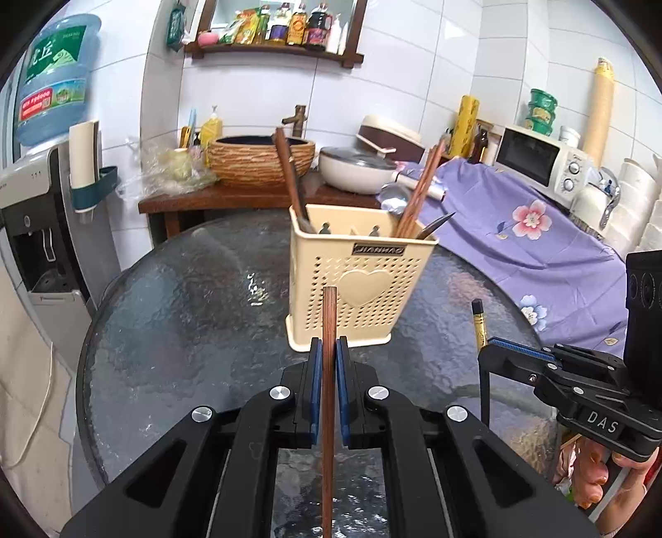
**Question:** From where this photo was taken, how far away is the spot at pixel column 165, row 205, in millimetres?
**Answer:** 622 mm.

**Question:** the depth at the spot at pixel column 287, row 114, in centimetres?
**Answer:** 94.7 cm.

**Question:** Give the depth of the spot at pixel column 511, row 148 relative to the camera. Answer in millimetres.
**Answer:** 802 mm.

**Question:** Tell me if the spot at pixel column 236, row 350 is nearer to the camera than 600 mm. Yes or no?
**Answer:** Yes.

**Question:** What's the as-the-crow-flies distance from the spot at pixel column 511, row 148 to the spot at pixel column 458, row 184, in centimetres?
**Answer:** 32.9 cm.

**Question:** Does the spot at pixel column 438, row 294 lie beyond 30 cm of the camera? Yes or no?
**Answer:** Yes.

